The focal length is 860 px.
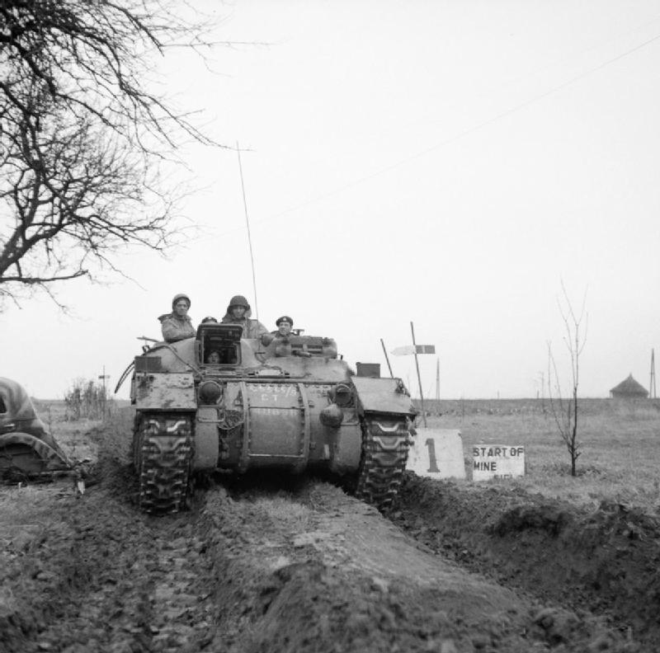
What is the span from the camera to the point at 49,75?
6727mm

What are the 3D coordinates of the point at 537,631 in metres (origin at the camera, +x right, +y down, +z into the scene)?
(1.13, 1.67, 4.71)

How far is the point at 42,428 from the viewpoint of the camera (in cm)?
1453

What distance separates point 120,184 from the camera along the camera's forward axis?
1442cm

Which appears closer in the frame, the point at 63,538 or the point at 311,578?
the point at 311,578

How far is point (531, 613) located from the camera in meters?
5.09

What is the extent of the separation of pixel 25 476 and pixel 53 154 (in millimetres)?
4953

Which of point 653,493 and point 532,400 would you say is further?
point 532,400

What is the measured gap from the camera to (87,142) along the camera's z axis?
15.0 metres

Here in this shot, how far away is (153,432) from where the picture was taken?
9.73 m

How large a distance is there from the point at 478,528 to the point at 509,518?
0.61m

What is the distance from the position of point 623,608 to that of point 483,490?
5.65m

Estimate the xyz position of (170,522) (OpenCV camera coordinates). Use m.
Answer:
(-1.84, 2.25, 9.91)

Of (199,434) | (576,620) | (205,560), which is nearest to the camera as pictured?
(576,620)

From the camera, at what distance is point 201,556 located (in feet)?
26.4

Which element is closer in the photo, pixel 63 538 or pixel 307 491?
pixel 63 538

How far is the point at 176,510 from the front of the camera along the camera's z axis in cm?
1025

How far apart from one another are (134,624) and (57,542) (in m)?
2.35

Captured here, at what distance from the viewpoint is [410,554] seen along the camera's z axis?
7137 millimetres

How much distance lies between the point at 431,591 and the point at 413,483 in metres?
7.08

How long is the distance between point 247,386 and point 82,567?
13.7 ft

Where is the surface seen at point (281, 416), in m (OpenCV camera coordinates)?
(-0.59, 1.11, 10.57)

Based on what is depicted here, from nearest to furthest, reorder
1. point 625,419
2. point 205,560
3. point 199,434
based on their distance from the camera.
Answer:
point 205,560 → point 199,434 → point 625,419
